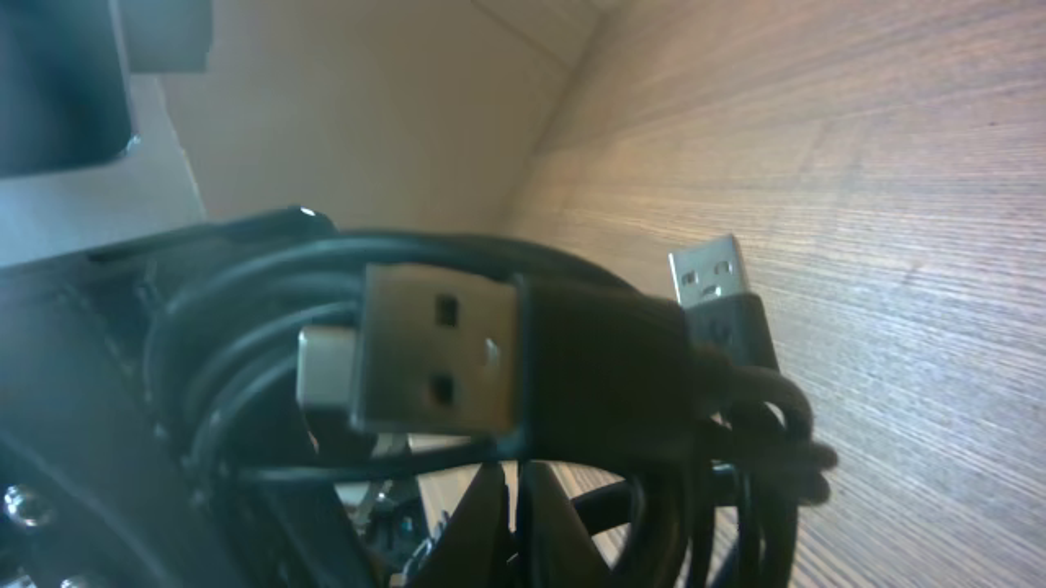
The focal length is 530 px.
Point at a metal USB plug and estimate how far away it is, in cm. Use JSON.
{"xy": [433, 386], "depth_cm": 6.7}
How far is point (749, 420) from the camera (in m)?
0.088
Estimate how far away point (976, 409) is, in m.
0.209
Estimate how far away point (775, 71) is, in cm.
41.4
